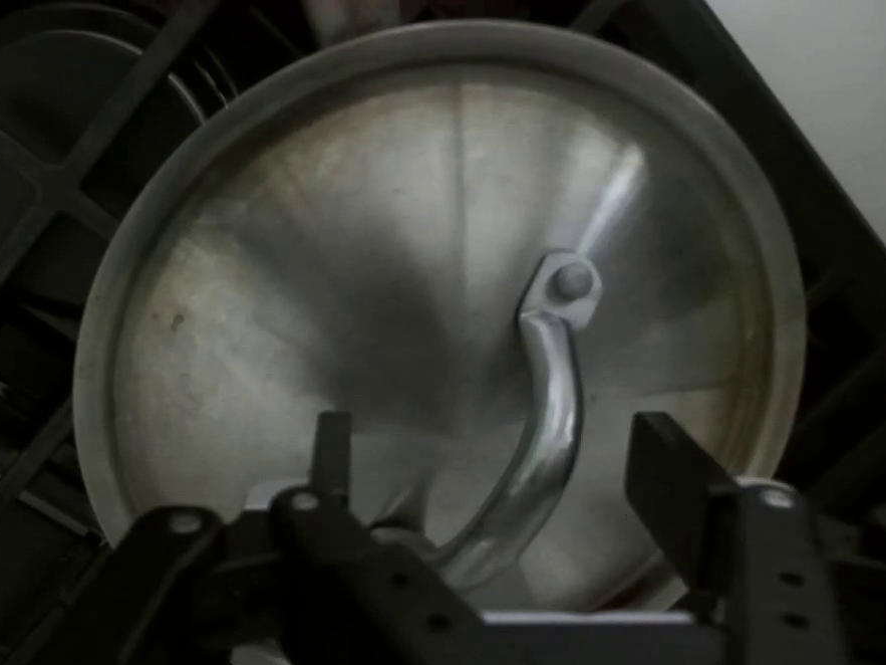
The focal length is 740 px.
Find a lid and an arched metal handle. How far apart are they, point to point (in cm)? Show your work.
Lid: at (414, 330), depth ≈ 18.4 cm
Arched metal handle: at (564, 403), depth ≈ 16.5 cm
Difference in the image plane ≈ 3.6 cm
Depth difference = 18.4 - 16.5 = 1.9 cm
Total distance = √(difference in the image plane² + depth difference²) = √(3.6² + 1.9²) = 4.1 cm
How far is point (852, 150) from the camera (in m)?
0.325
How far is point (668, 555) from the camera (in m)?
0.147
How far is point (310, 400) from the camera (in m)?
0.189
